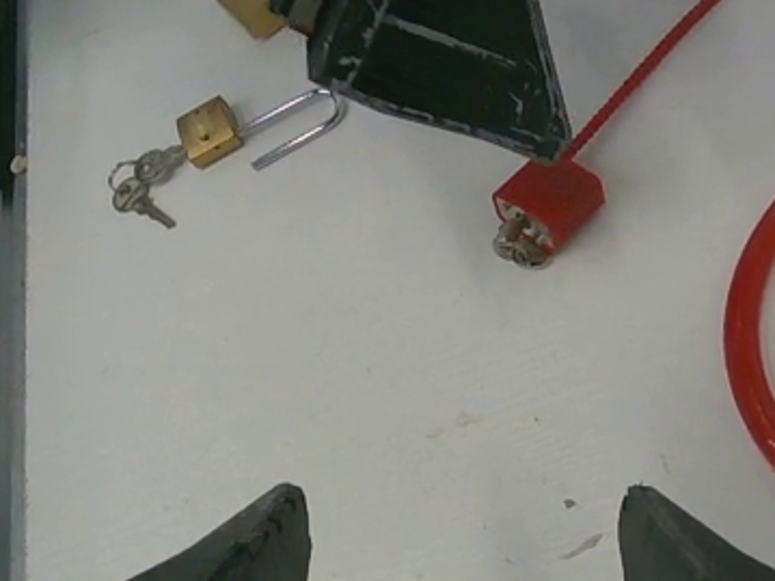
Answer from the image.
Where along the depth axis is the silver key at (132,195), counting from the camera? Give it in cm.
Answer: Roughly 41.5 centimetres
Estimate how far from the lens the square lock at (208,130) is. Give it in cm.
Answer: Roughly 40.6 centimetres
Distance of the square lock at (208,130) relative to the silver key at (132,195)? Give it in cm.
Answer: Roughly 5.1 centimetres
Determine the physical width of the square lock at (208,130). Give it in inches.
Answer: Roughly 1.1 inches
